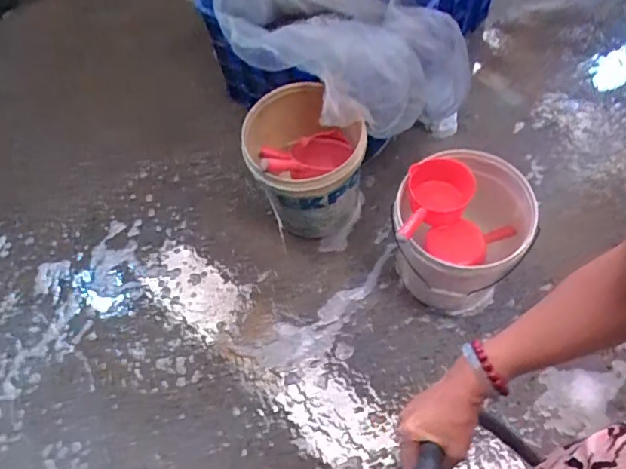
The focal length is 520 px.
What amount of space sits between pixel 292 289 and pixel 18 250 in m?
0.843

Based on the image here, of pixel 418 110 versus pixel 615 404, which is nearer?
pixel 615 404

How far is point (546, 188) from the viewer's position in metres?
1.579

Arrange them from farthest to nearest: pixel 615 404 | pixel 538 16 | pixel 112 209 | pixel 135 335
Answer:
pixel 538 16 → pixel 112 209 → pixel 135 335 → pixel 615 404

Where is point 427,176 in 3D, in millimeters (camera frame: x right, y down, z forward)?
(269, -138, 1224)

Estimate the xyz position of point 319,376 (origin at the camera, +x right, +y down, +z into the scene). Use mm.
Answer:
(17, 374, 1366)

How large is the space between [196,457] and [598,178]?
1.414 m

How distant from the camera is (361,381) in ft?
4.446

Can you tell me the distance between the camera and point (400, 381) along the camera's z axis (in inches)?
53.12

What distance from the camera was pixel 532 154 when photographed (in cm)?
164.8

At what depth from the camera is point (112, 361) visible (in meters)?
1.405

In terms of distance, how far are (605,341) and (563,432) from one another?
0.933m

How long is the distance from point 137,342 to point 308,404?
50.1cm

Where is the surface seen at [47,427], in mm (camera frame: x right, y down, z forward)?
(-680, 496, 1332)

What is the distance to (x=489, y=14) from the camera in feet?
6.594

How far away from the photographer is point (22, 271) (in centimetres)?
154.8

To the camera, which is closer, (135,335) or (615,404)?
(615,404)

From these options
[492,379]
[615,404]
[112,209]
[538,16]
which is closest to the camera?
[492,379]

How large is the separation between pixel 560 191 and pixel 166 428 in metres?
1.314

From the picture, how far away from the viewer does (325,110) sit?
1.333 m

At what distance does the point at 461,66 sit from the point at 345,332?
2.947 feet

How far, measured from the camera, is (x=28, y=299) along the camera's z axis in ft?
4.956

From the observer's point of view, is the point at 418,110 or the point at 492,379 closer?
the point at 492,379
